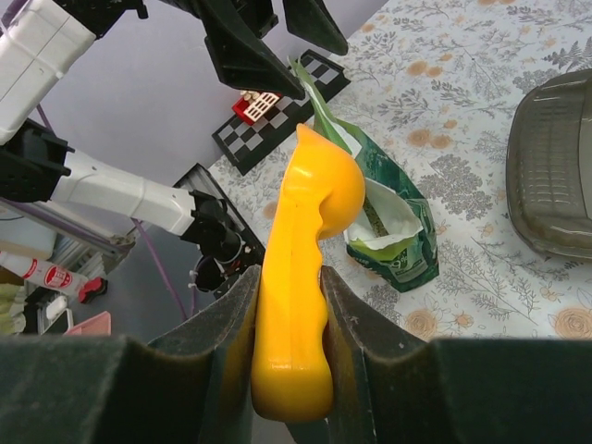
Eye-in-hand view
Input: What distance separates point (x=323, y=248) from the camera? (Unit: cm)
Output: 61.9
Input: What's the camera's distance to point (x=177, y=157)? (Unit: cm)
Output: 87.6
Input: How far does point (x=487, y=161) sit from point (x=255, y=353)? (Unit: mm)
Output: 560
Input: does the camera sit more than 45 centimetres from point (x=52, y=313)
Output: Yes.
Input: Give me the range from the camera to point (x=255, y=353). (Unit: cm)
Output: 10.1
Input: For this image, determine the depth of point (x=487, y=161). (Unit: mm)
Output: 552
